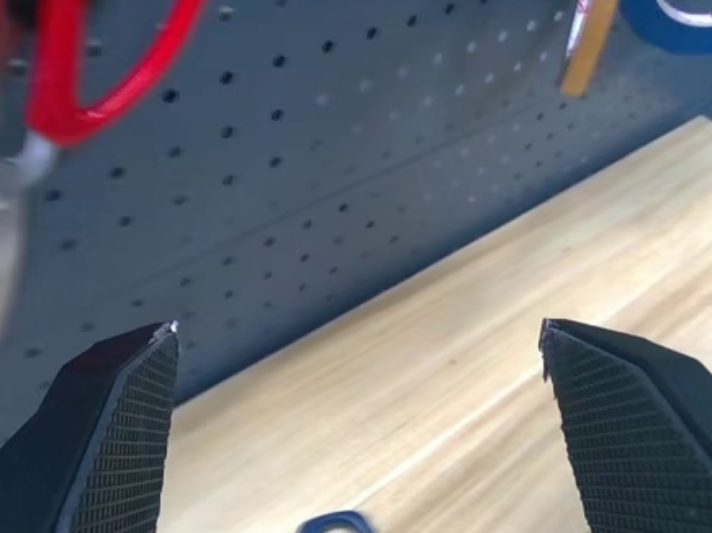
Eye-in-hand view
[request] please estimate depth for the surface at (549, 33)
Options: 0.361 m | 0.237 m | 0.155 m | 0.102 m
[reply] 0.361 m
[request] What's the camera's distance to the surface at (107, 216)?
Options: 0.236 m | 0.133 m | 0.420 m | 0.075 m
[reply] 0.236 m
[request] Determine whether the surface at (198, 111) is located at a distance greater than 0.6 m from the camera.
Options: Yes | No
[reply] No
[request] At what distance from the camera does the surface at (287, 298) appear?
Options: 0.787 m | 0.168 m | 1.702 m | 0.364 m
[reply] 0.364 m
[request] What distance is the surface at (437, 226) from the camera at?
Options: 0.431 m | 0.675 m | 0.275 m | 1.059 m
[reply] 0.431 m
